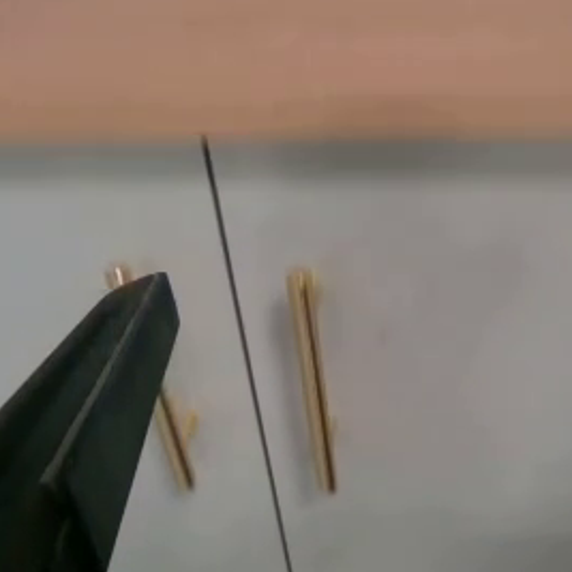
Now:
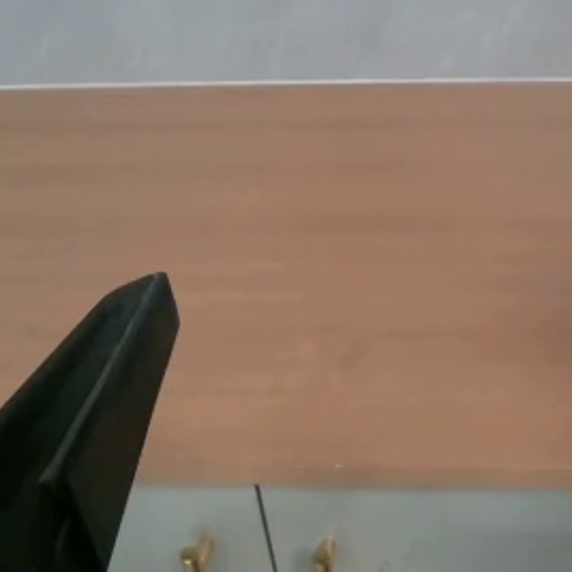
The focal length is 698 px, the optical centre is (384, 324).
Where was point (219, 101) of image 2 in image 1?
out of view
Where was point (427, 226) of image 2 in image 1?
out of view
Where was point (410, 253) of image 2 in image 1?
out of view
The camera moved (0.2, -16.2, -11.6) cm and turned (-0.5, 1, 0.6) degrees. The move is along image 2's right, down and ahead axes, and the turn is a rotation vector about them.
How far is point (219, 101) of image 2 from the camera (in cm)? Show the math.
In image 1: out of view, so can't triangulate
Depth: about 80.1 cm
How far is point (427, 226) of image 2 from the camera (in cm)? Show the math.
In image 1: out of view, so can't triangulate
Depth: about 57.1 cm
